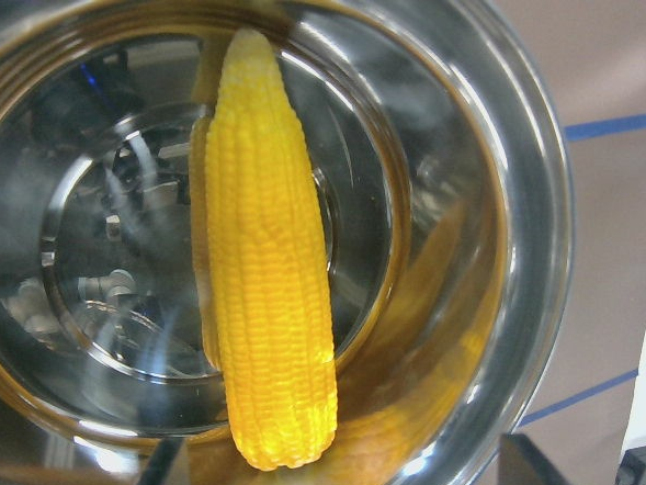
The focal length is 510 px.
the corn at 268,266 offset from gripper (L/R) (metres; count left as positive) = 0.024
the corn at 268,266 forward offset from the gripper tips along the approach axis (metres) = 0.037
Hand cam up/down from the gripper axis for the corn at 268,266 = up
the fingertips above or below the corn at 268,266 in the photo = below
